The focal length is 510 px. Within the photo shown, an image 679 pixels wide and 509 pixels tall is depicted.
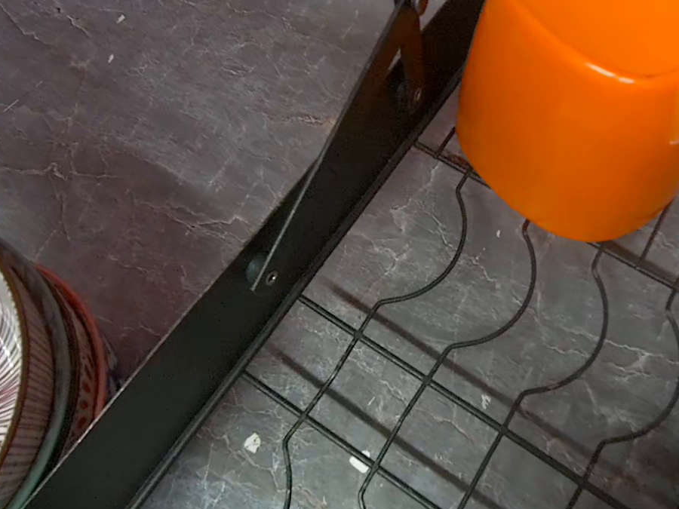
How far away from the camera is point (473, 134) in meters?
0.213

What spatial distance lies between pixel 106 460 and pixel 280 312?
75 mm

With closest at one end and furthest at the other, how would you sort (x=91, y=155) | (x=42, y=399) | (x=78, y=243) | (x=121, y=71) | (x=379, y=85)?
(x=42, y=399), (x=379, y=85), (x=78, y=243), (x=91, y=155), (x=121, y=71)

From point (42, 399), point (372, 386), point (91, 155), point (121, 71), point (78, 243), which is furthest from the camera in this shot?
point (121, 71)

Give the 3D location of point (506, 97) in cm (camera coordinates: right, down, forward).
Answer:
(6.3, -5.4, 18.4)

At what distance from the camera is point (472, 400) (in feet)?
0.696

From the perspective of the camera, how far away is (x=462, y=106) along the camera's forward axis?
218 mm

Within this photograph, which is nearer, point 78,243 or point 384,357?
point 384,357

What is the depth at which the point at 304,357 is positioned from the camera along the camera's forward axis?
0.785ft

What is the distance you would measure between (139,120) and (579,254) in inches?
9.78

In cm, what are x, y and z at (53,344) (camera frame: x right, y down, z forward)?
(-8.3, 2.7, 17.5)

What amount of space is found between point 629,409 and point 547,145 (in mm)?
112

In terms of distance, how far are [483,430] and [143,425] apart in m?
0.127

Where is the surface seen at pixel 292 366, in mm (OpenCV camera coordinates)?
(-19, 48, 239)

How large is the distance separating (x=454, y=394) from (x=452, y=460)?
28mm

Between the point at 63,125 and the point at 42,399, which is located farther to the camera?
the point at 63,125

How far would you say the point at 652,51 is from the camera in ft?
0.503

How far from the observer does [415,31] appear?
19.2cm

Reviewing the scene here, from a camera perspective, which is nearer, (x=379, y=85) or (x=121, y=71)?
(x=379, y=85)

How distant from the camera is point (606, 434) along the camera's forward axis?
0.634 ft

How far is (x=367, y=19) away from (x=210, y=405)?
0.229 metres

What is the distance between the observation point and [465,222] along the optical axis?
0.247m

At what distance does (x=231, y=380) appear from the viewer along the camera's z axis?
21.3 centimetres
